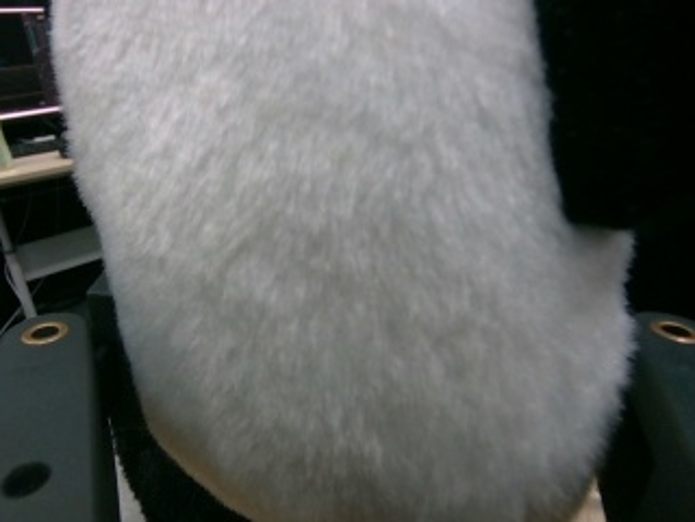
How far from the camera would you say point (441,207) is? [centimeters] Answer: About 5.8 cm
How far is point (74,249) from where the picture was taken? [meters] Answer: About 1.876 m
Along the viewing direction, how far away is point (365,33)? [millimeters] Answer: About 55 mm
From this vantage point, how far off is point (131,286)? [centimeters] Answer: About 6.4 cm
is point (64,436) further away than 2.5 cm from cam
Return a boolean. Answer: True
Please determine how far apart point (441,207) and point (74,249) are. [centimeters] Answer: About 215.5 cm
